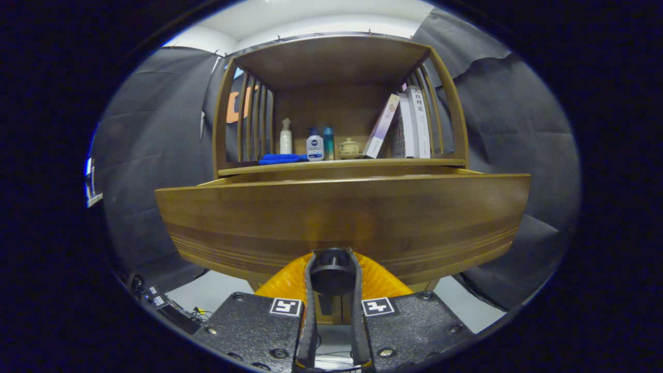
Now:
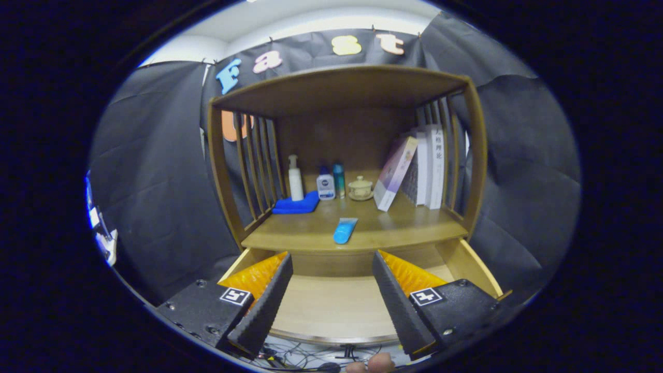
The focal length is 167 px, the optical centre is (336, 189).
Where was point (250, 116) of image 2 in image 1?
[256, 81]
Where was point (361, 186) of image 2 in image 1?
[350, 143]
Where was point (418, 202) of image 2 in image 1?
[407, 154]
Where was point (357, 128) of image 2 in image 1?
[347, 100]
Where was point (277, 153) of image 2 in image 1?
[272, 122]
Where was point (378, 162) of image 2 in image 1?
[366, 129]
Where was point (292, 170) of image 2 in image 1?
[284, 131]
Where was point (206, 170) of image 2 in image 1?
[201, 150]
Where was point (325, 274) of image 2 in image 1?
hidden
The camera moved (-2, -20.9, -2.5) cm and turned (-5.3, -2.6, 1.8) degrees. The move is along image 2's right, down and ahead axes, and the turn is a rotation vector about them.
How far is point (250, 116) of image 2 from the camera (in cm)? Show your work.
Match in image 1: (256, 81)
Lens distortion: too large to triangulate
Depth ≈ 40.4 cm
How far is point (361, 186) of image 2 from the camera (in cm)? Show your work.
Match in image 1: (350, 143)
Lens distortion: too large to triangulate
Depth ≈ 53.2 cm
